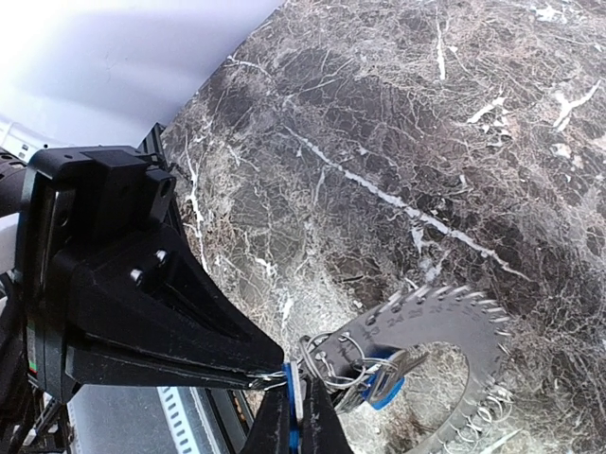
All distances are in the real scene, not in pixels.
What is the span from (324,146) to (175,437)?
13.81 inches

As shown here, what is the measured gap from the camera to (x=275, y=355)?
11.9 centimetres

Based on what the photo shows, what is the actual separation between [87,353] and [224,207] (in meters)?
0.282

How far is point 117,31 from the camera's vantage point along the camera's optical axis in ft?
1.381

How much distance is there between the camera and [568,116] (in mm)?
174

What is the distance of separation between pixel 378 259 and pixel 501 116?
15.2 cm

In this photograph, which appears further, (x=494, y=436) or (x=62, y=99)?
(x=62, y=99)

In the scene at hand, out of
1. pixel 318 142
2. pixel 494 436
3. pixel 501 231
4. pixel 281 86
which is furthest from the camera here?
pixel 281 86

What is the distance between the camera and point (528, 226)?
0.178 m

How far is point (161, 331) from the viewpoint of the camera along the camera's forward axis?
9.2 cm

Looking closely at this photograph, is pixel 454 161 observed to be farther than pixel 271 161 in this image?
No

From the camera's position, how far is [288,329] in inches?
10.36

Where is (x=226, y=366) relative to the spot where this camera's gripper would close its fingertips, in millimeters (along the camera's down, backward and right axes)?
(-4, -11, -24)

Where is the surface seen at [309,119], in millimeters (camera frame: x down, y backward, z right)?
(-114, -329, 16)

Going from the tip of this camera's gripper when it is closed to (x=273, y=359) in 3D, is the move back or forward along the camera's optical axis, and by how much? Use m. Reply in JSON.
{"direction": "forward", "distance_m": 0.022}

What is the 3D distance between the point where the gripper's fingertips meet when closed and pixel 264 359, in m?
0.022

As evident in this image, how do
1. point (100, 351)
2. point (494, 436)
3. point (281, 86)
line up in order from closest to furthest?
point (100, 351), point (494, 436), point (281, 86)

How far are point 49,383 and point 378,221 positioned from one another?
0.765ft

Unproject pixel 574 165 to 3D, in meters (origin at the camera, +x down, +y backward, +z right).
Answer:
(-0.044, -0.166, 0.197)

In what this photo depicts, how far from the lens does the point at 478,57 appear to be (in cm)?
23.2

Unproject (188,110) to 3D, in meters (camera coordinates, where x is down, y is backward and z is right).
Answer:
(-0.201, -0.510, -0.179)

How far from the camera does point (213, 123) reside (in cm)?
44.1

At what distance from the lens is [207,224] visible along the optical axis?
1.216ft

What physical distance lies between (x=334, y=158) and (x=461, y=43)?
172 millimetres

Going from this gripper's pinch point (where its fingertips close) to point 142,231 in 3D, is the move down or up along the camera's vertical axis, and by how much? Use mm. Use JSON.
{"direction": "up", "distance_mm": 51}

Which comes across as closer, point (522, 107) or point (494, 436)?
point (494, 436)

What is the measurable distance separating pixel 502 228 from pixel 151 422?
41.8 centimetres
